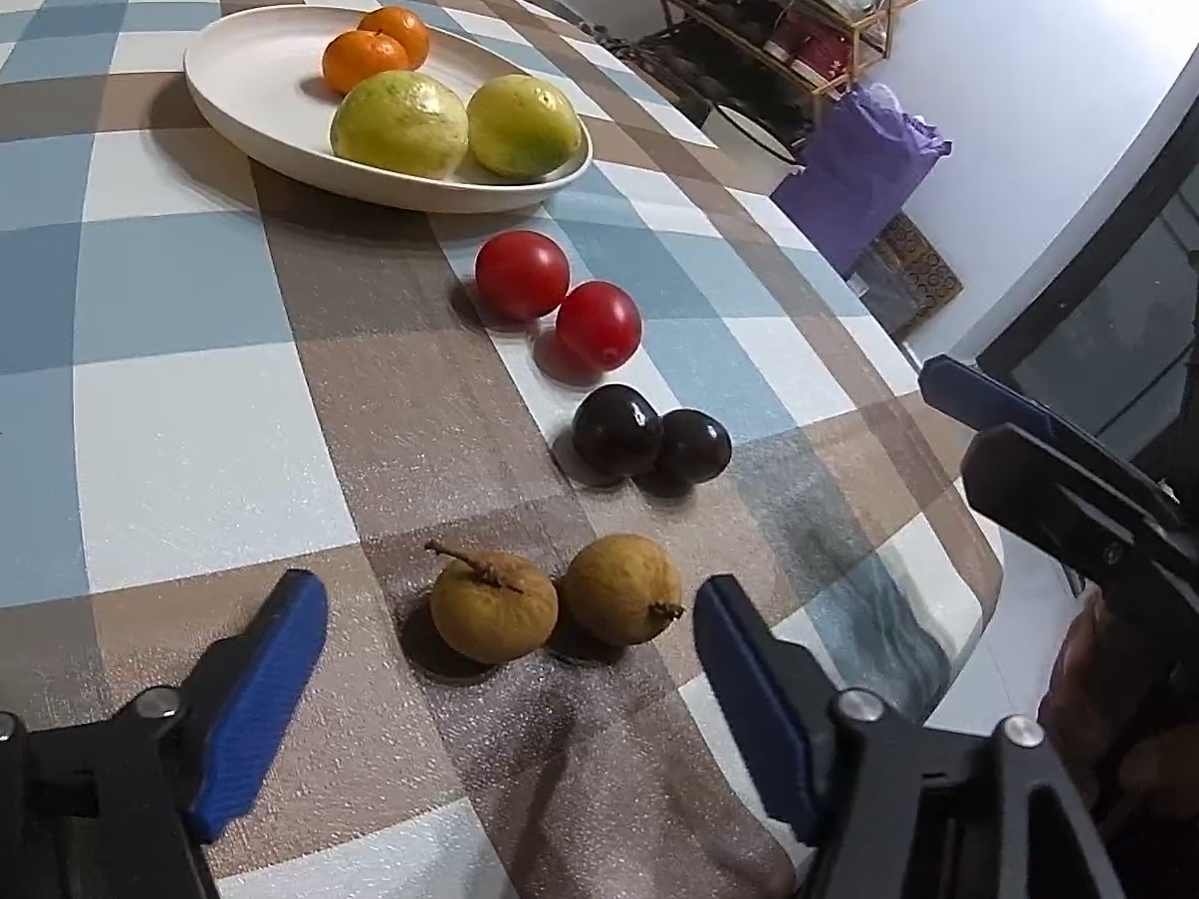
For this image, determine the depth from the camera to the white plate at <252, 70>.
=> about 244 millimeters
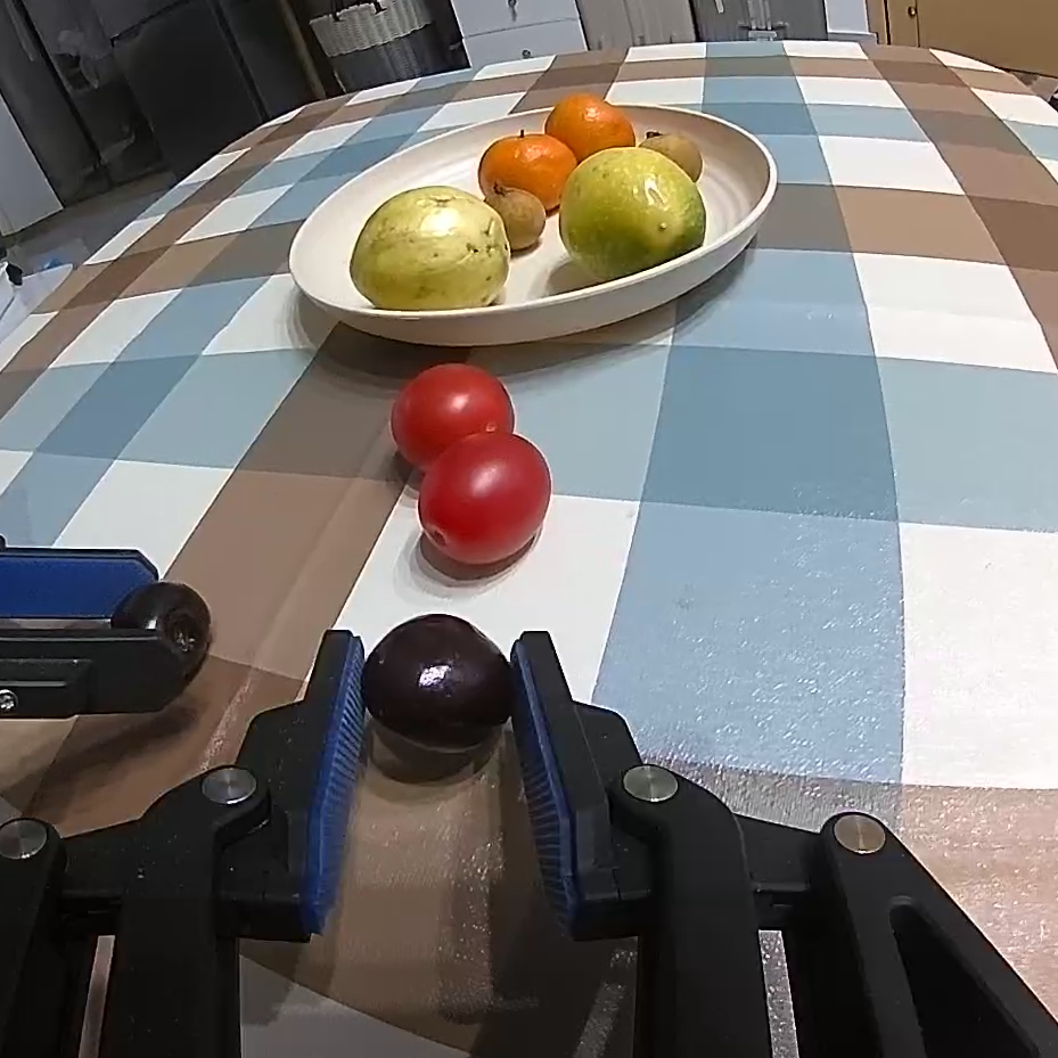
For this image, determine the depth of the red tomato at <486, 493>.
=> about 153 millimeters
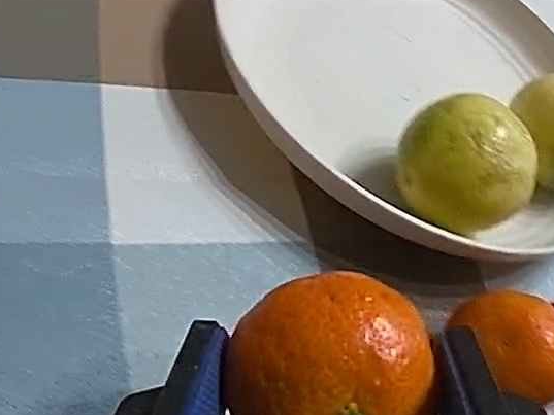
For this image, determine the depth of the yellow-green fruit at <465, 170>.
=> about 196 millimeters
